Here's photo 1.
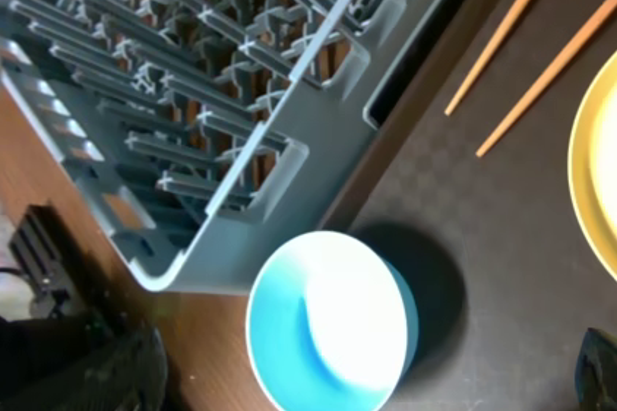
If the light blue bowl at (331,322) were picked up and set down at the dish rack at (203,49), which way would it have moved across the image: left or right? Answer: Left
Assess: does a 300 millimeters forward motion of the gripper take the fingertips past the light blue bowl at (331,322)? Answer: Yes
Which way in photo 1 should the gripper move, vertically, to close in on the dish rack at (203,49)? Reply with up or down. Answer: Up
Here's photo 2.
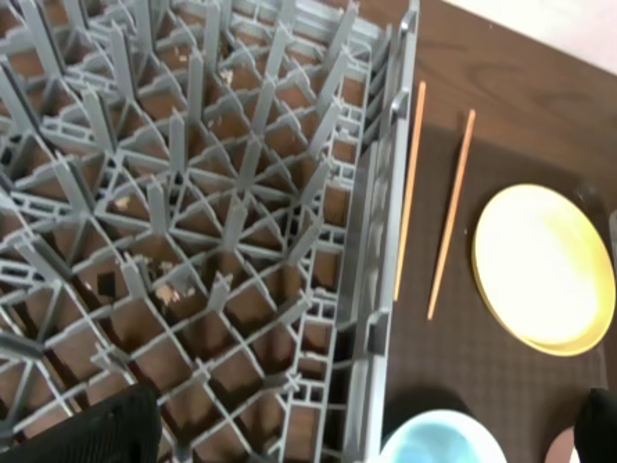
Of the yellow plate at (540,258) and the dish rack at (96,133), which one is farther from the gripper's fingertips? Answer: The yellow plate
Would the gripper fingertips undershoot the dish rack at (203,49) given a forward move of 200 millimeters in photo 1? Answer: Yes
